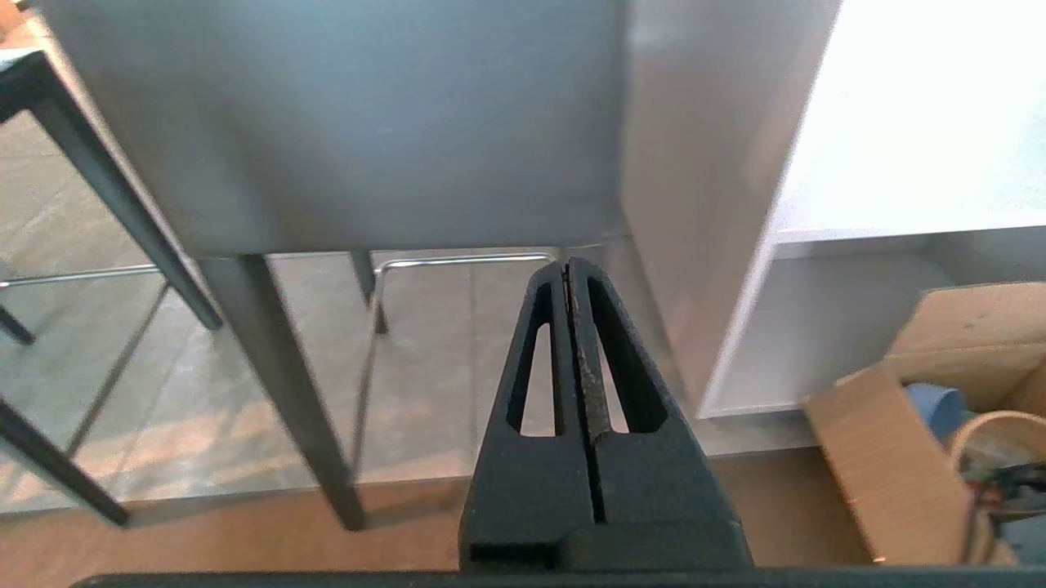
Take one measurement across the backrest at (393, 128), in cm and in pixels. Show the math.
Real size ≈ 35.7 cm
Endpoints: (110, 128), (620, 128)
Size in pixels = 620 - 110 = 510 px
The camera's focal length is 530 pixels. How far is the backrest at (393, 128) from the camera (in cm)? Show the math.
Distance from the camera = focal length * real size / size in pixels = 530 * 35.7 / 510 = 37.1 cm
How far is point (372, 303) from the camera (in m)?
1.023
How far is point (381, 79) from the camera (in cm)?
34.3
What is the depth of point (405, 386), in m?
0.986
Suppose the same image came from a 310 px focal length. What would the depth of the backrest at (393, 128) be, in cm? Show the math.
Distance from the camera = focal length * real size / size in pixels = 310 * 35.7 / 510 = 21.7 cm
